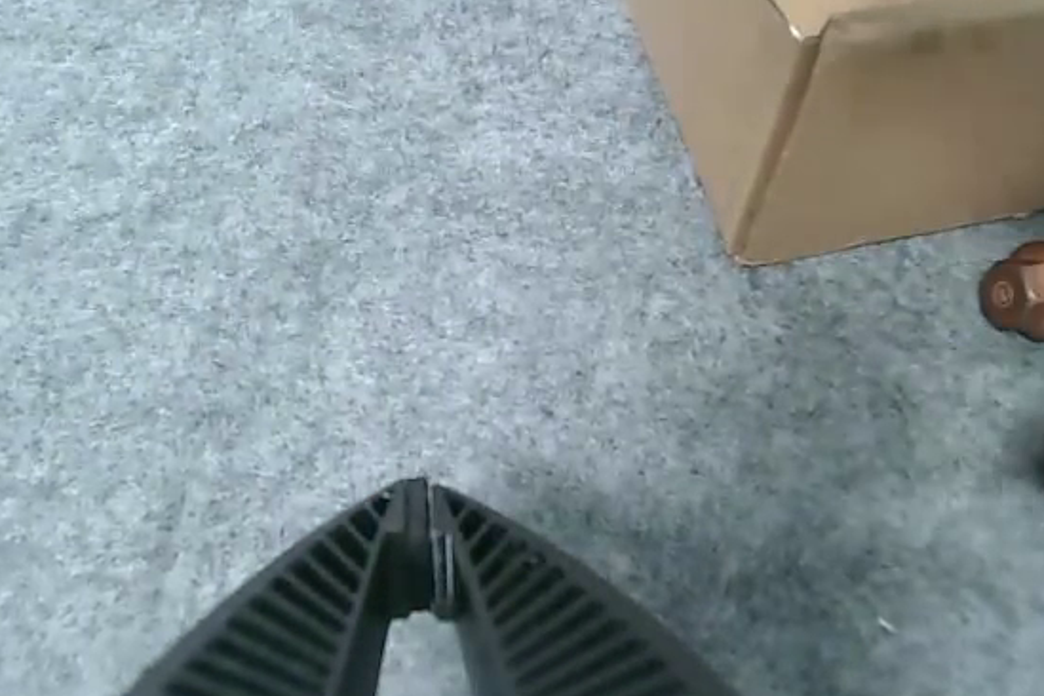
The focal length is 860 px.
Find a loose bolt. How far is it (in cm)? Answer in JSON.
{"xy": [1031, 288], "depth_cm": 17.3}
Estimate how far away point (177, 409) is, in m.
0.185
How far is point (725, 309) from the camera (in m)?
0.190
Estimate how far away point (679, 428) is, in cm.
17.8
